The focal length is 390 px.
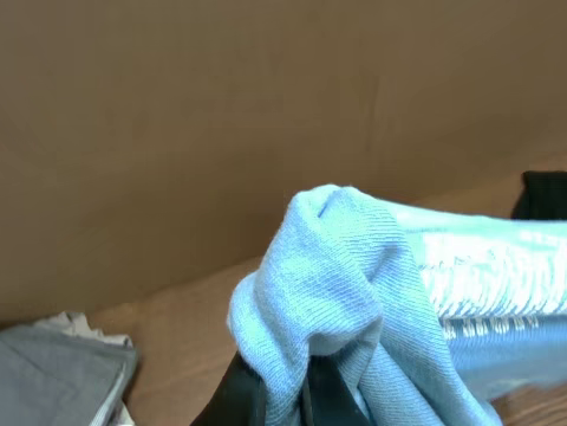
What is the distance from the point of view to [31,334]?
1.730 feet

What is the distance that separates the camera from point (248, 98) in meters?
0.432

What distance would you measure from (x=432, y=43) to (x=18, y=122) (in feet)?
1.521

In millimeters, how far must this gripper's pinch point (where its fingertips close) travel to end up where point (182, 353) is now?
561

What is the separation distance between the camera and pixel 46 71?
0.329 metres

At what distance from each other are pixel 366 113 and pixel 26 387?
0.575 m

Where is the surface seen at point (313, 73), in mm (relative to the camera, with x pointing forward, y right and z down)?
(438, 34, -159)

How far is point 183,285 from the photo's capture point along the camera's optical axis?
2.213ft

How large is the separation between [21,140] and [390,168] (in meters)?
0.506

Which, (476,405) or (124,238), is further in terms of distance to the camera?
(124,238)

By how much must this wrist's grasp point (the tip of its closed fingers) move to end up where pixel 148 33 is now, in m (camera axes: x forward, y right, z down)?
(0.241, -0.118, -0.191)

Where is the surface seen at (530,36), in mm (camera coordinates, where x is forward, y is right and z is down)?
(522, 341, -243)

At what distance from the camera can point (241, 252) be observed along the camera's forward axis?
0.669 meters

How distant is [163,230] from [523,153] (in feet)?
2.265

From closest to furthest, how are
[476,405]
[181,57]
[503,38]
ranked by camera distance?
1. [476,405]
2. [181,57]
3. [503,38]

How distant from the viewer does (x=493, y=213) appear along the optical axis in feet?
2.354

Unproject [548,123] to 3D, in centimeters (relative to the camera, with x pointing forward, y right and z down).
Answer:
(70.4, 49.2, -16.6)

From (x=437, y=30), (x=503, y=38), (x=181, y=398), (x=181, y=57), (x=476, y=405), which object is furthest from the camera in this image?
(x=181, y=398)

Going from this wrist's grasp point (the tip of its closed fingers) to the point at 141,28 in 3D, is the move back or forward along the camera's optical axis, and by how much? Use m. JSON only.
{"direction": "forward", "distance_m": 0.236}

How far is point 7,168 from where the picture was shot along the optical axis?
0.388m

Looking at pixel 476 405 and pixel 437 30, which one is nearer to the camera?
pixel 476 405

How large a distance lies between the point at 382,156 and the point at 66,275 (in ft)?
1.647

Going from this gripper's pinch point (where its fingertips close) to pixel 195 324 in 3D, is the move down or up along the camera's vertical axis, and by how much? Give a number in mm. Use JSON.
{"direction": "down", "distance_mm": 149}

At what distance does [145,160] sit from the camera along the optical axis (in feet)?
1.454

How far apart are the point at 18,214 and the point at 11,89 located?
168 mm

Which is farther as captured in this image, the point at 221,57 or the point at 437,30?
the point at 437,30

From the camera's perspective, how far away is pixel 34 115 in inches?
13.98
